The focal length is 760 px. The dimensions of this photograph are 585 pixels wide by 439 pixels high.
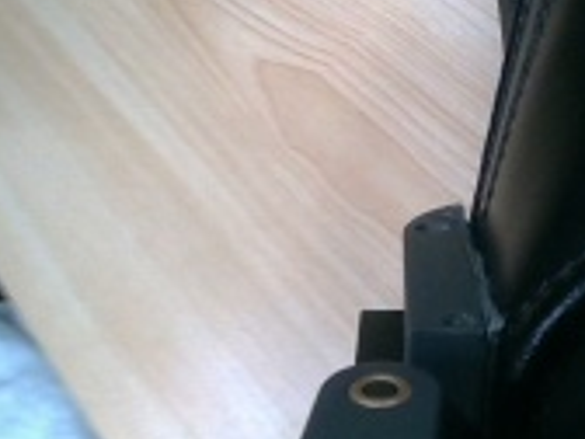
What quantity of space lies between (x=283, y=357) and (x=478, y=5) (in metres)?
0.118

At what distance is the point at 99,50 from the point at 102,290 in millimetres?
91

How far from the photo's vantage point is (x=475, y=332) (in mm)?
78

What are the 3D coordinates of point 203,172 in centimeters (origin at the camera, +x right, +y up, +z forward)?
(-2.8, 1.5, 25.9)

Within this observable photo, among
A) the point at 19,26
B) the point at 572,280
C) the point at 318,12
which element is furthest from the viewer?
the point at 19,26

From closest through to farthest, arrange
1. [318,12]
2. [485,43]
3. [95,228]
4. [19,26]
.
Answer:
[485,43]
[318,12]
[95,228]
[19,26]

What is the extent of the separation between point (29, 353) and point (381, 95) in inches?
7.12

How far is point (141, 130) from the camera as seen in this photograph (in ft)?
0.914

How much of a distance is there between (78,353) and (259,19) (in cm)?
12.9

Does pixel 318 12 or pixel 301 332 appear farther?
pixel 318 12

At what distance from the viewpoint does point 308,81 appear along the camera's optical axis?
24.3cm

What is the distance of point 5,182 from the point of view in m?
0.313

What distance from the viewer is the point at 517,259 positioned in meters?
0.083

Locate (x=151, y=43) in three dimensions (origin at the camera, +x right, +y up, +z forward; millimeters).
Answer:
(-49, 63, 285)

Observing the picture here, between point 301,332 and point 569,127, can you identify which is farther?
point 301,332

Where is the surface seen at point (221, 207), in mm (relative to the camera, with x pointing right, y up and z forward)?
(-22, 4, 252)

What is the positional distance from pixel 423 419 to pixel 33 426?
0.253 m

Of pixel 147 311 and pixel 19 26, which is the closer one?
pixel 147 311

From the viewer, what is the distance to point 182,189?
0.860ft

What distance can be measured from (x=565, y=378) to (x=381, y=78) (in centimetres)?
16.1

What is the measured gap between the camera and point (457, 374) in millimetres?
79

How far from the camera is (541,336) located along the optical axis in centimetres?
7.6

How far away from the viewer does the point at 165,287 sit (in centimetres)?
25.8
